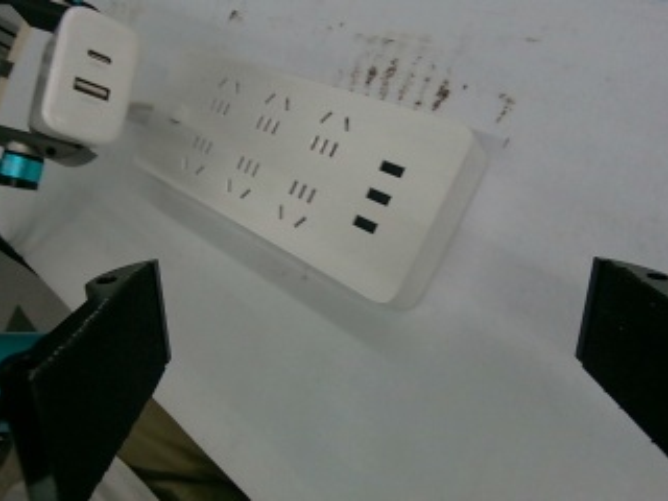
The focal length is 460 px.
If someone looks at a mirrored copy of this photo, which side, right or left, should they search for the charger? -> right
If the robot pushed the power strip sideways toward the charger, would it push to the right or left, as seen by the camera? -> left
